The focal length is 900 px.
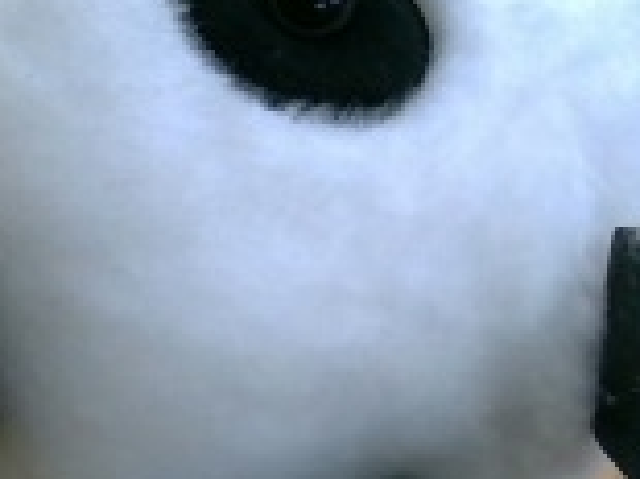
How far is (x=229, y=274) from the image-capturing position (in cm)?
10.0

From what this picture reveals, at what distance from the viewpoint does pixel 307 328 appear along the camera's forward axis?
102mm

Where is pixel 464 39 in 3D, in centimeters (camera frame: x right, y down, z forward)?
(1.7, -2.4, 11.0)

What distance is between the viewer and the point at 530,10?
11.2cm

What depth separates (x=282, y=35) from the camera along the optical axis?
0.105 metres

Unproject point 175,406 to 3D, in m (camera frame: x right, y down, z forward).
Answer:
(-0.017, 0.019, 0.102)

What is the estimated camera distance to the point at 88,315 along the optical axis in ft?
0.321

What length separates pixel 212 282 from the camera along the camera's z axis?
0.099 metres

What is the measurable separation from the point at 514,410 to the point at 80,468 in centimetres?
4.7

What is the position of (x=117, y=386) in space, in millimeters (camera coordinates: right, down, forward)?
(-23, 16, 98)

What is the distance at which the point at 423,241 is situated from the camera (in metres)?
0.106

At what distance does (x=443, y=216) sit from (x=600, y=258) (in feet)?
0.057

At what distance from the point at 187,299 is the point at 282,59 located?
1.16 inches

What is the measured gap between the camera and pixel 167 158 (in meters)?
0.099

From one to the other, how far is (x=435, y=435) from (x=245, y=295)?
0.030m

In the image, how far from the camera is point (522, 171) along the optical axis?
4.09 inches

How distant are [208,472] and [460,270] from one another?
3.8cm
